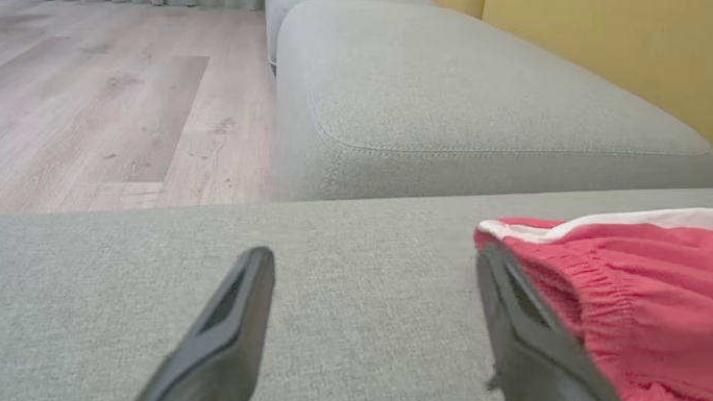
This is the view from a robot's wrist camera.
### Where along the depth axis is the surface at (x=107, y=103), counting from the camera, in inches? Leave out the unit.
62.7

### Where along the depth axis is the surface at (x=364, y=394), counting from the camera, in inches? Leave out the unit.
7.7

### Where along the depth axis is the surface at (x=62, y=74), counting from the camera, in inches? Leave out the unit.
72.1

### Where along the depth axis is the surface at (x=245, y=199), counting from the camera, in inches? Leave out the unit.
43.7

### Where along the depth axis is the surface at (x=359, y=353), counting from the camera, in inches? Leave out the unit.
8.5

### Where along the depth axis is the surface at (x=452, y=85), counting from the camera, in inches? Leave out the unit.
26.9

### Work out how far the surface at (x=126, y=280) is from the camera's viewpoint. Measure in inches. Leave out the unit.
10.1

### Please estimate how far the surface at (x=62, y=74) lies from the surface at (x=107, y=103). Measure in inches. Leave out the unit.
15.5

